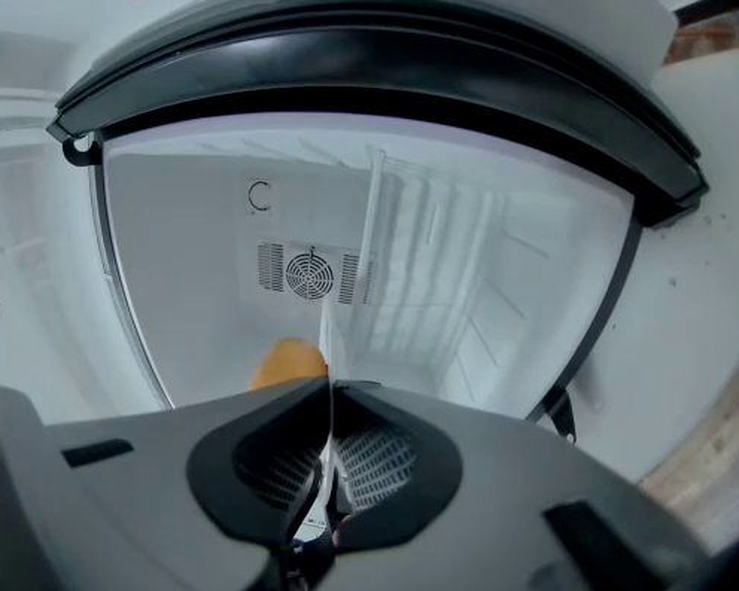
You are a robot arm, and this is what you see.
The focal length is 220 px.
point (487, 316) depth value	270 millimeters.
foreground pick, point (146, 191) vs point (316, 325)	Point (146, 191).
range point (158, 390) to point (146, 191)	260 millimeters.
depth at point (136, 341)	177 millimeters.
